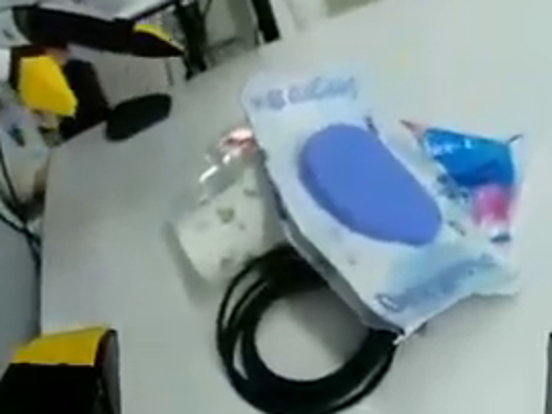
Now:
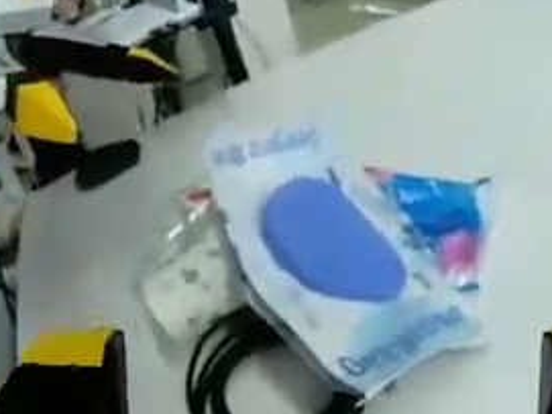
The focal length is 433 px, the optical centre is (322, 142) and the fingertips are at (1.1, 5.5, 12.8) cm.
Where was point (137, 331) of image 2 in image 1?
[165, 274]
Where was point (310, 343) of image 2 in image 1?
[349, 279]
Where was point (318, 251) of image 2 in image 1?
[357, 194]
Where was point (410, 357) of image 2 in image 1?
[446, 297]
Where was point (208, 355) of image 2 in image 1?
[239, 297]
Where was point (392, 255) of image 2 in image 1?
[428, 202]
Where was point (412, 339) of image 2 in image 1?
[447, 280]
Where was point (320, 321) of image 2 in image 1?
[359, 258]
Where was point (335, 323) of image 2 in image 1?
[373, 261]
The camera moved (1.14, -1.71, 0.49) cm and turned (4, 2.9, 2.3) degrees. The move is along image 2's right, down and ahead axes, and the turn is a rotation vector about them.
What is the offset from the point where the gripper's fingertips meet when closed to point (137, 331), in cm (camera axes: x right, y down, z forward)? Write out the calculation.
Match in image 1: (165, 274)
Lens distortion: too large to triangulate
Depth ≈ 28.7 cm
Right of the camera ≈ -14.2 cm
Down from the camera ≈ 14.5 cm
Offset = (right, down, depth) − fingertips = (-14.2, 14.5, 28.7) − (1.1, 5.5, 12.8) = (-15.3, 9.0, 15.9) cm
Between the fingers? no
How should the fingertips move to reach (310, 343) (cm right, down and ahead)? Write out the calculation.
Match in image 1: (349, 279)
Lens distortion: too large to triangulate
Depth ≈ 18.6 cm
Right of the camera ≈ -0.5 cm
Down from the camera ≈ 9.4 cm
Offset = (right, down, depth) − fingertips = (-0.5, 9.4, 18.6) − (1.1, 5.5, 12.8) = (-1.6, 3.9, 5.8) cm
Between the fingers? no
